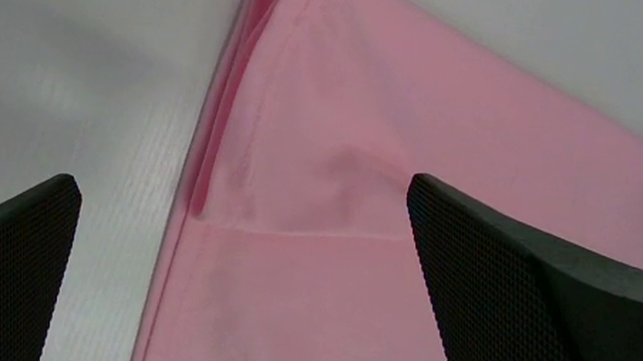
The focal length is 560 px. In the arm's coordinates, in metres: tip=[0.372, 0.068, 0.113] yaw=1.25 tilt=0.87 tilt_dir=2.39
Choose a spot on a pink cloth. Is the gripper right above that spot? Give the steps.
Pink cloth: pixel (290, 331)
Where the gripper would land: (139, 131)
Gap right in the picture ≈ 0.075 m
Gap up in the picture ≈ -0.108 m
Picture right, in the arm's axes = (cos(yaw), sin(yaw)) = (cos(1.25), sin(1.25)) = (0.315, 0.949)
Picture up, in the arm's axes = (-sin(yaw), cos(yaw)) = (-0.949, 0.315)
Move = gap right * picture right + gap up * picture up = 0.075 * (0.315, 0.949) + (-0.108) * (-0.949, 0.315) = (0.126, 0.037) m
New position = tip + move = (0.372, 0.068) + (0.126, 0.037) = (0.498, 0.105) m
Distance to move = sqrt(0.126^2 + 0.037^2) = 0.131 m
Lined up (within 0.02 m)? 0.131 >= 0.02, so no
